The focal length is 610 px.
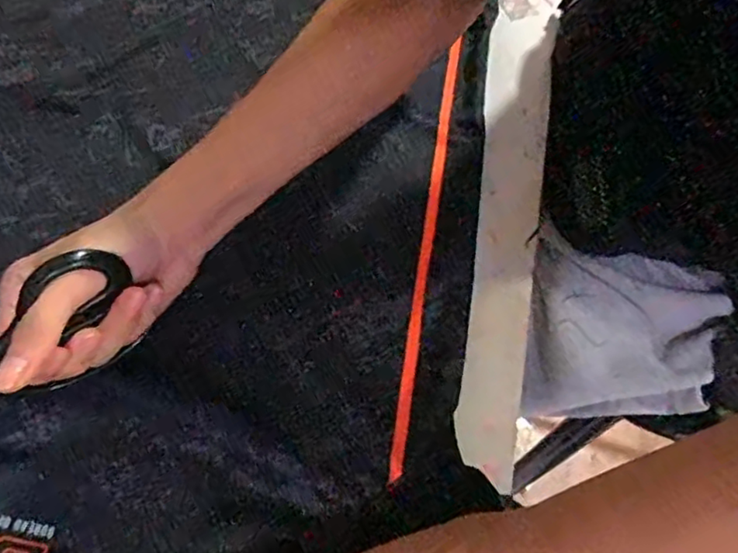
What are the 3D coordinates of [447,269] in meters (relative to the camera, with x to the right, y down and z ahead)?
(0.051, -0.005, 0.402)

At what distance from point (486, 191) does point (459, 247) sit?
5.3cm

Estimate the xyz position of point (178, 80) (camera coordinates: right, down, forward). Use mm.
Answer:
(-153, -158, 487)

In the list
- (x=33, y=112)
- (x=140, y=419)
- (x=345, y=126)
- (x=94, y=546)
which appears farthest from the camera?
(x=33, y=112)

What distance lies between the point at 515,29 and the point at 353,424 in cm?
36.1

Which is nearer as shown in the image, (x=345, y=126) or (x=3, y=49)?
(x=345, y=126)

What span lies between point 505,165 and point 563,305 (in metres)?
0.118

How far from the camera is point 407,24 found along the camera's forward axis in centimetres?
38.1

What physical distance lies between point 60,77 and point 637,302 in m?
0.483

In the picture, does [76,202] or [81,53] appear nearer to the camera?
[76,202]

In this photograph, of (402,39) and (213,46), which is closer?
(402,39)

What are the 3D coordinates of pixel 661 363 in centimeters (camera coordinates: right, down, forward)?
(22.0, 6.6, 47.5)

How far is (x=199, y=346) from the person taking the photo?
1.240 ft

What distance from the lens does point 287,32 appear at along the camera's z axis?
518 millimetres

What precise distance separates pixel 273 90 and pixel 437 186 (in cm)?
13.6

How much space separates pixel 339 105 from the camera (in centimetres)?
38.2

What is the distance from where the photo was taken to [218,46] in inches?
19.82

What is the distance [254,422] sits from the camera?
35.6cm

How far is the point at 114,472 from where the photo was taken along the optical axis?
1.108ft

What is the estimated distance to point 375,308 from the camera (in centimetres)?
39.5

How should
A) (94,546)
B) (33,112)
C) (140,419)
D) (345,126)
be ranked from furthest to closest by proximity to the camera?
1. (33,112)
2. (345,126)
3. (140,419)
4. (94,546)

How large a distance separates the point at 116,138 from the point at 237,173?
0.160m

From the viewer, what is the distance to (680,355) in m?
0.473
